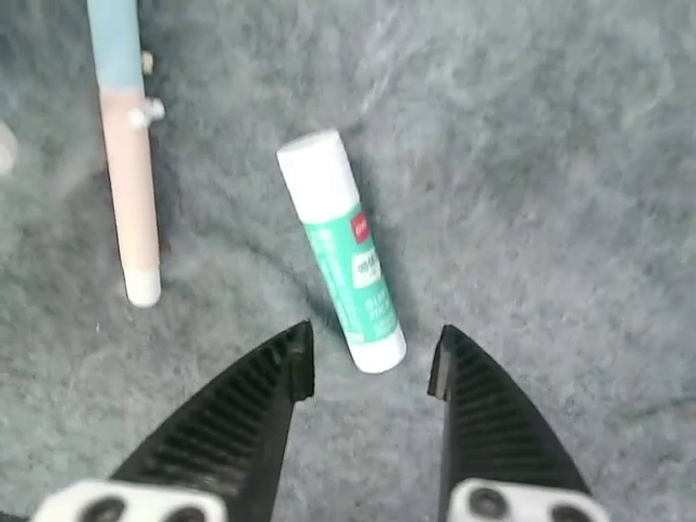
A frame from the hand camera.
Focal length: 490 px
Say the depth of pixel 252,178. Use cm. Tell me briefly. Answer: Roughly 15.9 centimetres from the viewpoint.
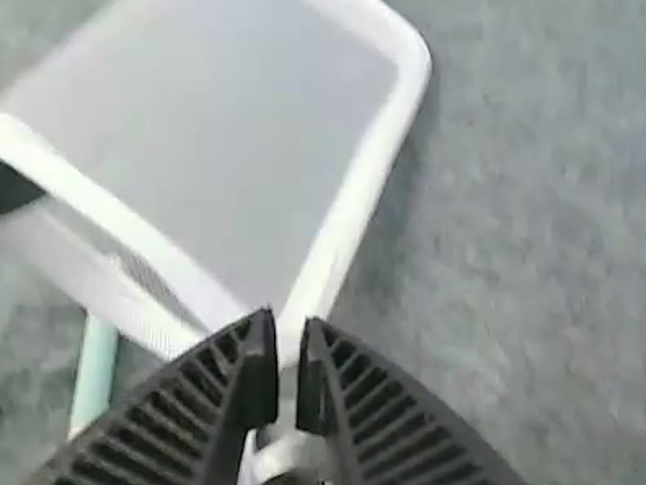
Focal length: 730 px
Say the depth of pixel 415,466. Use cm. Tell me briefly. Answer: Roughly 9.4 centimetres from the viewpoint.
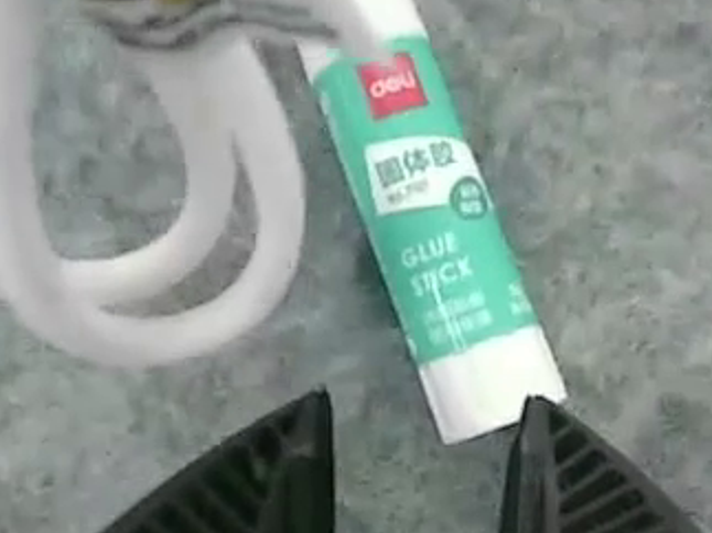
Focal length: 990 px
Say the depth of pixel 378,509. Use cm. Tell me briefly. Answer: Roughly 15.2 centimetres from the viewpoint.
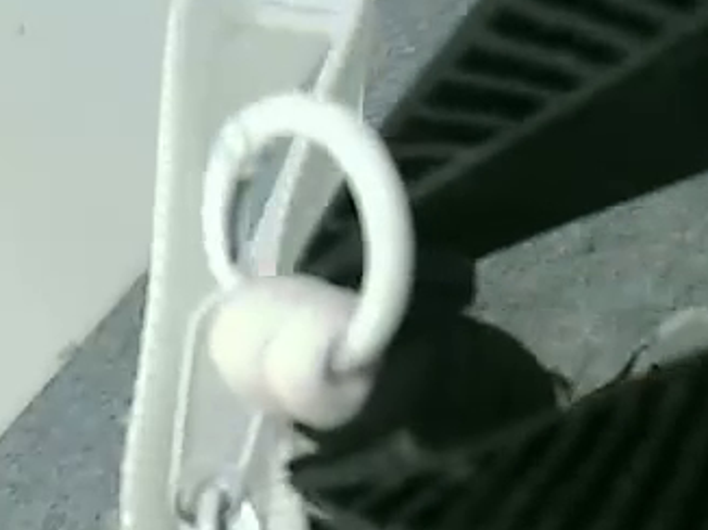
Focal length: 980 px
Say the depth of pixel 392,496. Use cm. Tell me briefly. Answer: Roughly 9.3 centimetres from the viewpoint.
